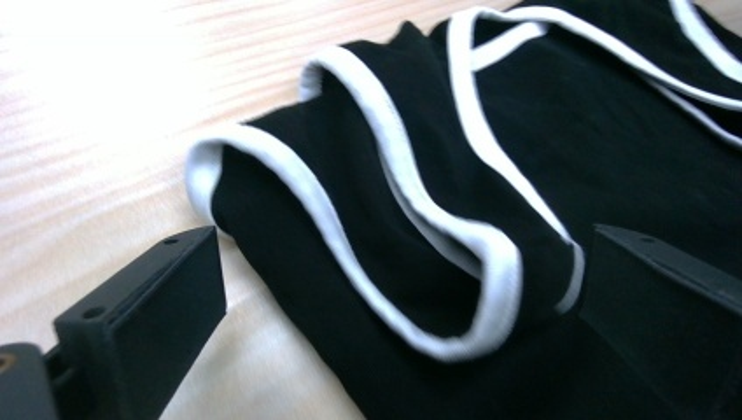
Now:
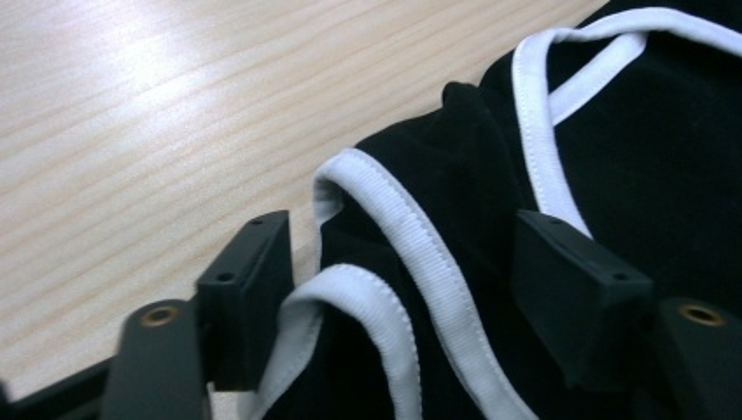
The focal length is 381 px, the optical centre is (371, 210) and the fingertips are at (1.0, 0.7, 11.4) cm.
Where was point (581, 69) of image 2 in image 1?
[495, 37]
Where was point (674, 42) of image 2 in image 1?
[560, 32]
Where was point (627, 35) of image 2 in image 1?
[530, 22]
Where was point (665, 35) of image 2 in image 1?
[555, 27]
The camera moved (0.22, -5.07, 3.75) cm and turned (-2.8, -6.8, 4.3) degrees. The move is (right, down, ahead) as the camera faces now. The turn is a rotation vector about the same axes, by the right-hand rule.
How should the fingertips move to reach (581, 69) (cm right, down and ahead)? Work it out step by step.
Same point in image 1: (495, 37)
Lens distortion: small
Corrected for the turn = (495, 37) rotated by (2.8, 6.8, -4.3) degrees = (536, -6)
Disparity in y = -6 − 69 = -75 px
Pixels from centre = -6 − 210 = -216 px
Depth = (focal length × move down − pixels from centre × move ahead) ÷ disparity = (381 × (-5.07) − (-216) × 3.75) ÷ (-75) = (-1931.67 − (-810)) ÷ (-75) = -1121.67 ÷ (-75) = 15.0 cm
Right of the camera = (x − centre x) × depth ÷ focal length = (581 − 371) × 15.0 ÷ 381 = 8.3 cm
Down from the camera = (y − centre y) × depth ÷ focal length = (69 − 210) × 15.0 ÷ 381 = -5.6 cm
Offset = (right, down, depth) − fingertips = (8.3, -5.6, 15.0) − (1.0, 0.7, 11.4) = (7.3, -6.3, 3.6) cm
Is that point where the fingertips would close? no
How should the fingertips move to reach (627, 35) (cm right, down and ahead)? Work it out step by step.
Same point in image 1: (530, 22)
Lens distortion: small
Corrected for the turn = (530, 22) rotated by (2.8, 6.8, -4.3) degrees = (575, -28)
Disparity in y = -28 − 35 = -63 px
Pixels from centre = -28 − 210 = -238 px
Depth = (focal length × move down − pixels from centre × move ahead) ÷ disparity = (381 × (-5.07) − (-238) × 3.75) ÷ (-63) = (-1931.67 − (-892.5)) ÷ (-63) = -1039.17 ÷ (-63) = 16.5 cm
Right of the camera ≈ 11.2 cm
Down from the camera ≈ -7.7 cm
Offset = (right, down, depth) − fingertips = (11.2, -7.7, 16.5) − (1.0, 0.7, 11.4) = (10.2, -8.4, 5.1) cm
Is that point where the fingertips would close? no
